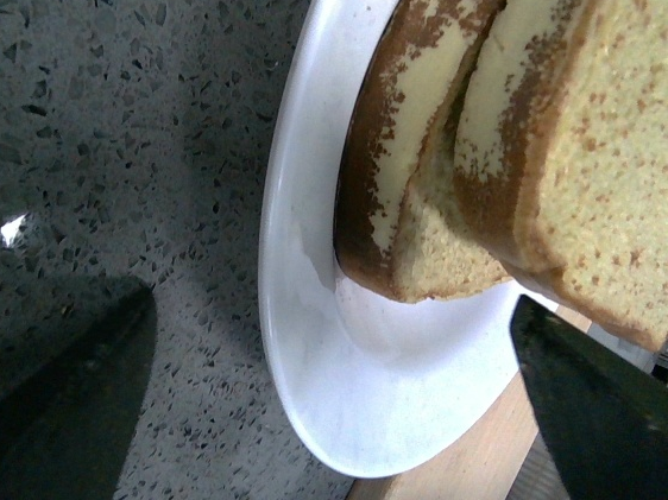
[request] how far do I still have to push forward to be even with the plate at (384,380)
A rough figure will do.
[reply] ~2 centimeters
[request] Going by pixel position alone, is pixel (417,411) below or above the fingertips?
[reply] below
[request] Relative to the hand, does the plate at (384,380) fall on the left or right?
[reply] right
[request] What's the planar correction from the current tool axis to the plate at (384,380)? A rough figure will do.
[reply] right 2 centimeters and down 4 centimeters
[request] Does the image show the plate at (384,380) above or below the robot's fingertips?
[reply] below
